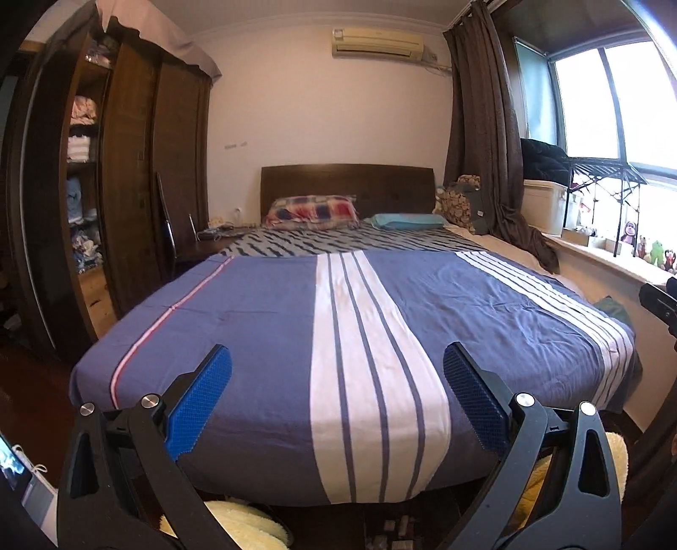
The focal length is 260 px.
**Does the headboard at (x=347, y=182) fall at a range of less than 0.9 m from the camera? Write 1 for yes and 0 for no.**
0

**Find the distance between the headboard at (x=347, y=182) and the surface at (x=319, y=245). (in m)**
0.92 m

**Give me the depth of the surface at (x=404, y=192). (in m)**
2.07 m

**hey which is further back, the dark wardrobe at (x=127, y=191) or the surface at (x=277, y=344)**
the dark wardrobe at (x=127, y=191)

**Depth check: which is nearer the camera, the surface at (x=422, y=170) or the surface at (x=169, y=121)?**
the surface at (x=169, y=121)

